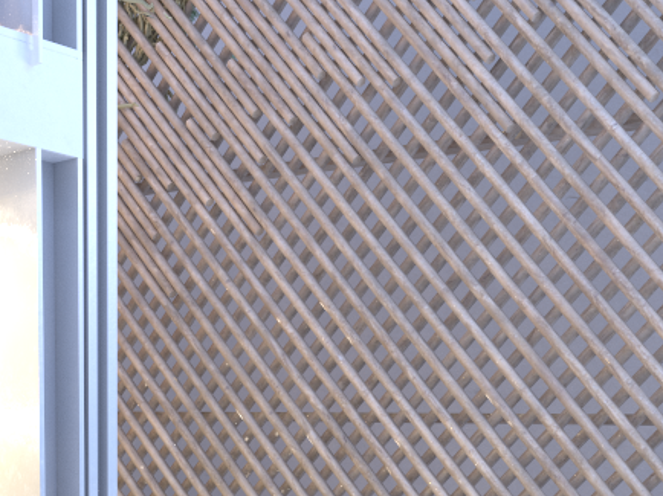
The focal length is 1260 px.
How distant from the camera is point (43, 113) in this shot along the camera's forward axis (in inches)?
87.5

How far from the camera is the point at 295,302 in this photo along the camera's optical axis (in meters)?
4.15

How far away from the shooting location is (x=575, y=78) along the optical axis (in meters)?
3.68

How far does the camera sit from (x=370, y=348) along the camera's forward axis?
13.2 ft

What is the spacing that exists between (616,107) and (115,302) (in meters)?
3.14

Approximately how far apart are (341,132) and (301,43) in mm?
313

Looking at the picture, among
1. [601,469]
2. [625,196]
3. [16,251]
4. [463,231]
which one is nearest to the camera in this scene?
[16,251]

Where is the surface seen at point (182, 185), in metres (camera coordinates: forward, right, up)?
(4.52, -0.49, 0.18)

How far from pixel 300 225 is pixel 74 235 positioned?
197cm

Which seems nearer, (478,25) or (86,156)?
(86,156)

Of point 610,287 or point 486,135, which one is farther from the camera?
point 486,135

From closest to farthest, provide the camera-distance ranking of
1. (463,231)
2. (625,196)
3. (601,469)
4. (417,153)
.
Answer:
1. (625,196)
2. (463,231)
3. (417,153)
4. (601,469)

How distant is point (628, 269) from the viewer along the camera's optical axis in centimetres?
355

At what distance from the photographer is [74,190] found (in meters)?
2.26

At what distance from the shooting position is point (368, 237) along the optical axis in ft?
13.2

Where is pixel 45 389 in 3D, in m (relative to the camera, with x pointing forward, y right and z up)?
(2.23, -0.50, -0.24)

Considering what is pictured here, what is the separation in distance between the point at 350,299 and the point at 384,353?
1.64 meters

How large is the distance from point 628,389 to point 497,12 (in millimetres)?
2393

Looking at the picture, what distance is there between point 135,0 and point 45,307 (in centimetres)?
257

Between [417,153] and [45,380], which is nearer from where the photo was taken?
[45,380]

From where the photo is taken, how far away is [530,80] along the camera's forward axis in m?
3.76

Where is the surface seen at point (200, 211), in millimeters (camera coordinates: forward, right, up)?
(4455, -429, 99)

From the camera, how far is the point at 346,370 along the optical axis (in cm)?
400
